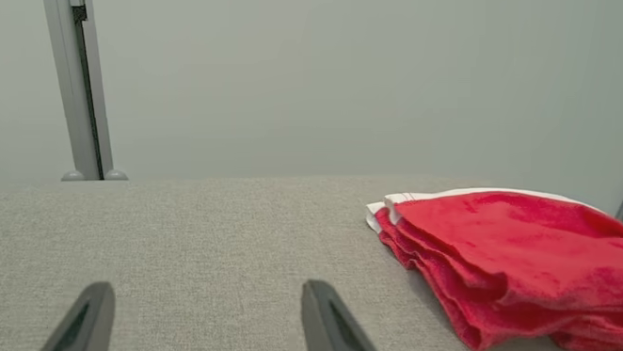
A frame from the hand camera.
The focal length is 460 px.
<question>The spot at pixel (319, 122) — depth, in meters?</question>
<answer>0.804m</answer>
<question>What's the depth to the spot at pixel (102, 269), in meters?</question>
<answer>0.273m</answer>
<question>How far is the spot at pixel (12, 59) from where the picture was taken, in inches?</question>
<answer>25.5in</answer>
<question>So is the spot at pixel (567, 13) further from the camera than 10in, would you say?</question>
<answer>Yes</answer>
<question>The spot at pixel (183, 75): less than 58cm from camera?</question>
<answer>No</answer>
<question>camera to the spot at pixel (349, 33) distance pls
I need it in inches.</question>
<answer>30.0in</answer>
